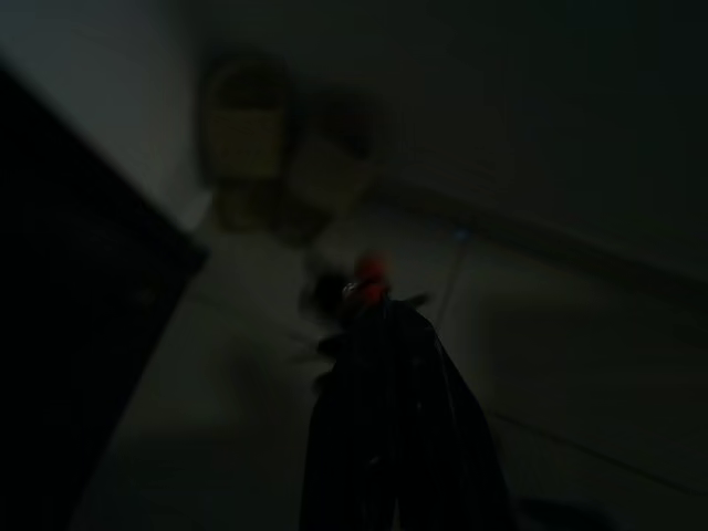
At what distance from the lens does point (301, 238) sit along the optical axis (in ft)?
2.73

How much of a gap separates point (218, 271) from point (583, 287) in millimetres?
704

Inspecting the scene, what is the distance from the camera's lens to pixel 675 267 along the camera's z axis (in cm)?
82.6

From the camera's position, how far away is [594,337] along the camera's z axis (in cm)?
83.5

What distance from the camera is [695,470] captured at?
0.80m

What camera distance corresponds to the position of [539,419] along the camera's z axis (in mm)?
809

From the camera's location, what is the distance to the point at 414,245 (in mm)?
874

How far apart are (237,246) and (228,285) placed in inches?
3.08

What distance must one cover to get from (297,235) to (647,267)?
2.230 feet

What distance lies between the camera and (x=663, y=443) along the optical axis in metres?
0.80

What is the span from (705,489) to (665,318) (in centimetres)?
31.1

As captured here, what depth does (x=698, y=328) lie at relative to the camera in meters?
0.84

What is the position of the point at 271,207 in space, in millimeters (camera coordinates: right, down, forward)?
(-157, -118, 832)

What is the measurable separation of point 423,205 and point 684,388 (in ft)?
1.98

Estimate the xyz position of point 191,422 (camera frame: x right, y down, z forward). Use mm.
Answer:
(-294, 274, 789)

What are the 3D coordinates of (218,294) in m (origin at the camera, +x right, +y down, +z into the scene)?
(-0.253, 0.046, 0.817)

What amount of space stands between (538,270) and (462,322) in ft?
0.61

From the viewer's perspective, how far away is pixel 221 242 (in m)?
0.84
